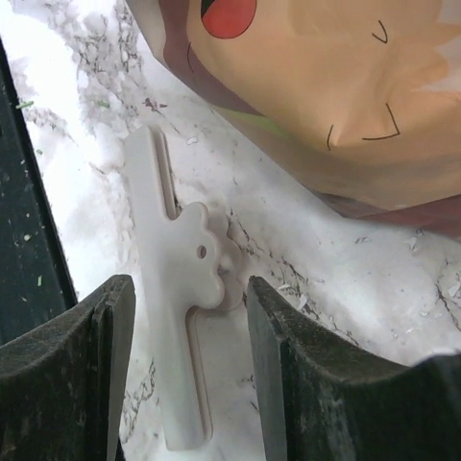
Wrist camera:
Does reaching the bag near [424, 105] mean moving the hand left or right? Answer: Right.
